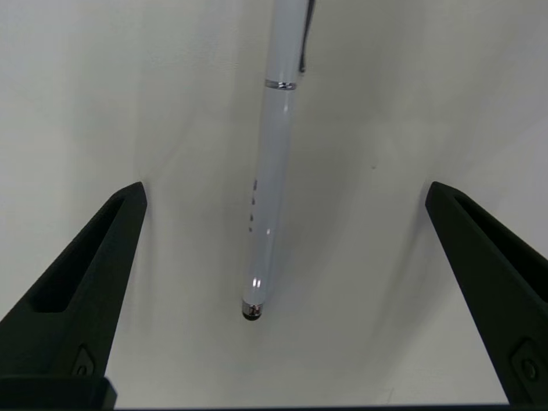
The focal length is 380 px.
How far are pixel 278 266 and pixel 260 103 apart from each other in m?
0.06

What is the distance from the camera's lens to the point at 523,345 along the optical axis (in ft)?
0.26

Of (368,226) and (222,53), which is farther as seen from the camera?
(368,226)

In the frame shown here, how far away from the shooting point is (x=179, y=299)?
150 millimetres

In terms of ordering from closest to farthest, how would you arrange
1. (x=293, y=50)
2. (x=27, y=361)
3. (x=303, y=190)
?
(x=27, y=361) → (x=293, y=50) → (x=303, y=190)

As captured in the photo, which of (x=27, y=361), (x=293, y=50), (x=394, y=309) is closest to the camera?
(x=27, y=361)

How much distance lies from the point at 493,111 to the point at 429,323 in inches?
3.43

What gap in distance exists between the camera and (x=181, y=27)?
0.11 metres

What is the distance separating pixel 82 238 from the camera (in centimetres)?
9.1

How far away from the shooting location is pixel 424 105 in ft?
0.38

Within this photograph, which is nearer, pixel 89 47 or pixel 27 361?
pixel 27 361

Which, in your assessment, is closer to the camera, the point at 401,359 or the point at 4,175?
the point at 4,175

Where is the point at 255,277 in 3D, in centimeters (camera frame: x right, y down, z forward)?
(-0.7, 2.7, 14.1)

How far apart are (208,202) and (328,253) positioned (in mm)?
48

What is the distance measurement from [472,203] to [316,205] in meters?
0.05

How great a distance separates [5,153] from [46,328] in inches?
3.26

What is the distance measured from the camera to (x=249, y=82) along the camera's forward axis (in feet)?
0.37

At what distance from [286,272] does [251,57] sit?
7.8 centimetres

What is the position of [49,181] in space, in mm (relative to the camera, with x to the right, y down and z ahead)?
(-78, -8, 127)

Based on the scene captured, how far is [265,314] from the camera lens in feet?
0.51

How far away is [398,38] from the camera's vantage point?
0.11 meters

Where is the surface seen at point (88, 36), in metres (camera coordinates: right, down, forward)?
(-0.054, -0.049, 0.107)

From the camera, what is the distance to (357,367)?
0.550 feet
